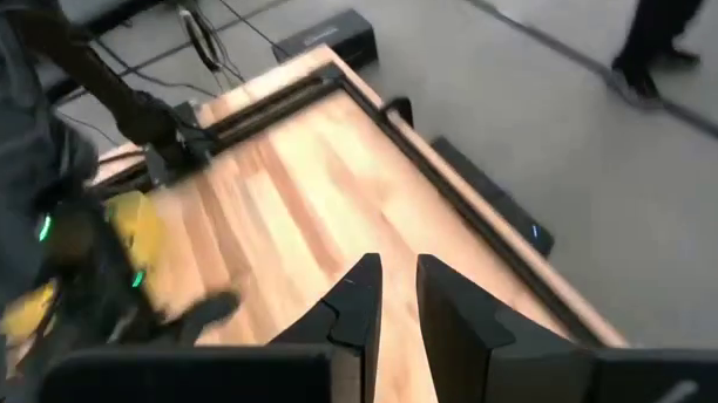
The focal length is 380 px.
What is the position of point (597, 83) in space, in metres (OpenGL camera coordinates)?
(1.215, 0.600, -1.916)

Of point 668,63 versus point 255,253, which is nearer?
point 255,253

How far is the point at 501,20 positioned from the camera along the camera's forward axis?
233.8cm

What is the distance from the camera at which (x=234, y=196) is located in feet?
2.307

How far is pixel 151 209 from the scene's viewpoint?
679 millimetres

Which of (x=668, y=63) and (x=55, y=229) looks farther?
(x=668, y=63)

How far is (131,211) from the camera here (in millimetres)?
662

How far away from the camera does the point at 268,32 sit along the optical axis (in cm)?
269.6

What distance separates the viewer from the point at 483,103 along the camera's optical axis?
195.7cm

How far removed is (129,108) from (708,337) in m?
1.729

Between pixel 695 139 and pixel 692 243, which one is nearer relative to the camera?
pixel 692 243

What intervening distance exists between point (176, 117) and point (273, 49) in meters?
1.620

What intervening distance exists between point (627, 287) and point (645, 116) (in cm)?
90.7

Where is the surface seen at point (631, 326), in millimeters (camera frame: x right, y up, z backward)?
(921, -422, -1264)

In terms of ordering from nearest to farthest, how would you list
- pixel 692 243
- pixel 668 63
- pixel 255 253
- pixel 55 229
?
1. pixel 55 229
2. pixel 255 253
3. pixel 692 243
4. pixel 668 63

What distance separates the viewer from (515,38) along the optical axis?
222.0cm

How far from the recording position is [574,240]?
147.1 centimetres

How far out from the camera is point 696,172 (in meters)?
1.557

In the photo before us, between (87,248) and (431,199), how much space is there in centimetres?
46.7

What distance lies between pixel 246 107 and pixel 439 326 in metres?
0.809

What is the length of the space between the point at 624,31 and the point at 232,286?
8.195ft

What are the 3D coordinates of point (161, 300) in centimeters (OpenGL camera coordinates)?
(-31.5, -15.8, -60.5)

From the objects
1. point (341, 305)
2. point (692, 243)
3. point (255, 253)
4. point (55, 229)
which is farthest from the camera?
point (692, 243)
